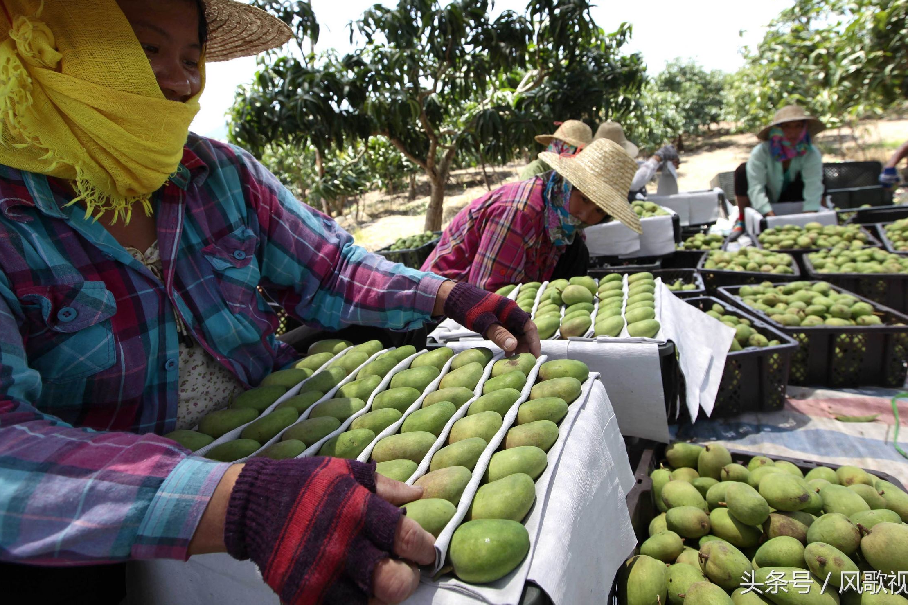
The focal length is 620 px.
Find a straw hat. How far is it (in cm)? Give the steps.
Location: (601, 176)
Opposite edges: (543, 152), (641, 227)
Apparent size = √((641 − 543)² + (227 − 152)²) = 123 px
Real size ≈ 32.7 cm
Distance from the camera = focal length × real size / apparent size = 620 × 32.7 / 123 = 164.8 cm
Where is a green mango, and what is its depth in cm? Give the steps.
Location: (487, 549)
Opposite edges: (450, 561), (528, 535)
Apparent size = √((528 − 450)² + (561 − 535)²) = 82 px
Real size ≈ 9.4 cm
Distance from the camera = focal length × real size / apparent size = 620 × 9.4 / 82 = 71.1 cm
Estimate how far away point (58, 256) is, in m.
0.864
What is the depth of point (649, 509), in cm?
117.0
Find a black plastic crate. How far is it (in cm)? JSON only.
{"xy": [848, 348], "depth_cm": 163.8}
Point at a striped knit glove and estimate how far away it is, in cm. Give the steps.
Location: (484, 311)
Opposite edges: (445, 298), (526, 322)
Apparent size = √((526 − 445)² + (322 − 298)²) = 84 px
Real size ≈ 15.3 cm
Distance from the camera = focal length × real size / apparent size = 620 × 15.3 / 84 = 112.9 cm
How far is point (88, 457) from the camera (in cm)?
70.3
